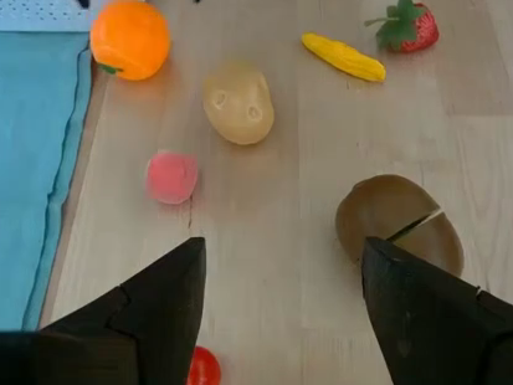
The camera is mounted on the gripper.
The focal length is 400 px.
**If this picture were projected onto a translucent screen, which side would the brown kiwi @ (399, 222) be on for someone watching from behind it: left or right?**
Left.

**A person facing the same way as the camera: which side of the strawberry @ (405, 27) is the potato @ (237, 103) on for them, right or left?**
Left.

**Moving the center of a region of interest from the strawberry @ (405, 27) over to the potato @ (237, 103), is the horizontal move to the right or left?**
Left.

